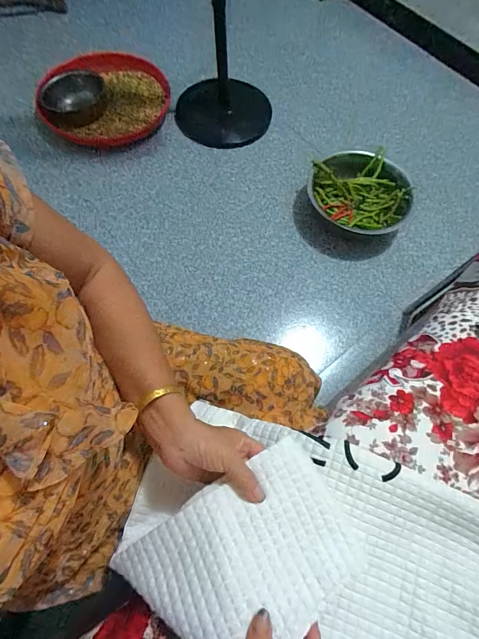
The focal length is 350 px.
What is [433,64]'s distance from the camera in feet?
4.288

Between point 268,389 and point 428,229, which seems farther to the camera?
point 428,229

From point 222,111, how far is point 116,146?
0.408 m

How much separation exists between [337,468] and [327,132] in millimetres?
1201

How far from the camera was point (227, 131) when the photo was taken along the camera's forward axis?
126.5 centimetres

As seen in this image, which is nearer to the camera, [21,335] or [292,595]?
[21,335]

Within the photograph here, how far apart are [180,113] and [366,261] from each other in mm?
914

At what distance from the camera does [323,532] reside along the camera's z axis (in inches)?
13.93

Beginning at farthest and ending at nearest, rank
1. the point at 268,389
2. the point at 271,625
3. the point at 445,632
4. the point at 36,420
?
the point at 268,389
the point at 445,632
the point at 271,625
the point at 36,420

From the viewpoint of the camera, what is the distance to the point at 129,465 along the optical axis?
0.398 meters

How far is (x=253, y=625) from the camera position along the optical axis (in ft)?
0.986

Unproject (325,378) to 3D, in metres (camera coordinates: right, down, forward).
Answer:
(0.234, 0.161, 0.941)

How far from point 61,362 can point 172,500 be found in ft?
0.875

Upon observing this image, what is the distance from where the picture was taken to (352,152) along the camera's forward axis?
1.106m

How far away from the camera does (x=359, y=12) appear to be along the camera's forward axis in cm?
134.7

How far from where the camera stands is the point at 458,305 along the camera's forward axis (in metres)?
0.522

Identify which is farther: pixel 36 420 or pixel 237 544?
pixel 237 544

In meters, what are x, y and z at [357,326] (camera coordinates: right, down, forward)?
(0.334, 0.018, 0.981)

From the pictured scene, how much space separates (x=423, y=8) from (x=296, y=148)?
711 mm

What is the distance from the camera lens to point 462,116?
1.244 metres

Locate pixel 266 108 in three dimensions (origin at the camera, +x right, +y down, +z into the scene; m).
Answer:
(0.097, -0.759, 1.248)

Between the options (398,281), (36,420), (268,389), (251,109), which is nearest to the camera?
(36,420)

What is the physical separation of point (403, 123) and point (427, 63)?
0.976ft
